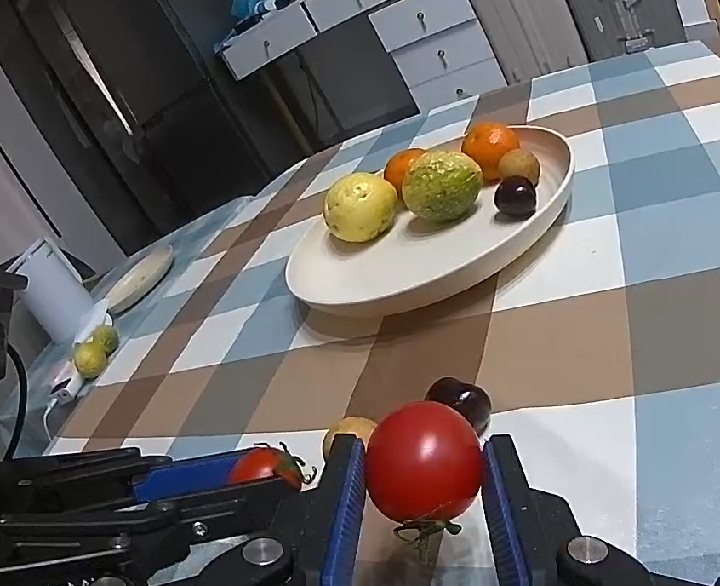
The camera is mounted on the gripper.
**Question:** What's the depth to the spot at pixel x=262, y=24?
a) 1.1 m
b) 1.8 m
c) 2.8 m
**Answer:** b

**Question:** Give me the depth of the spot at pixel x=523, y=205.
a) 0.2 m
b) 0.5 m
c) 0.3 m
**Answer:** c

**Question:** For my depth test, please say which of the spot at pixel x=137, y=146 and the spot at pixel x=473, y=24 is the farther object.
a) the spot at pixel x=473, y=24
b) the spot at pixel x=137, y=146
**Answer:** b

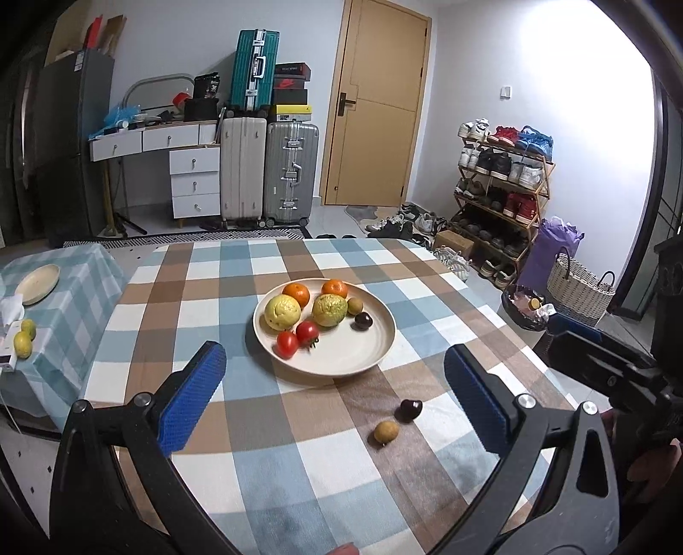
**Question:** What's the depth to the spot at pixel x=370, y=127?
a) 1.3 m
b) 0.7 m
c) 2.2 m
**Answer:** c

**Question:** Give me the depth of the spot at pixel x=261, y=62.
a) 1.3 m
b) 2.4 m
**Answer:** a

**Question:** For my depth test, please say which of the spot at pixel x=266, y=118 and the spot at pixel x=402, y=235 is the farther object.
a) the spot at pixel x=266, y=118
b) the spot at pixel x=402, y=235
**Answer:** b

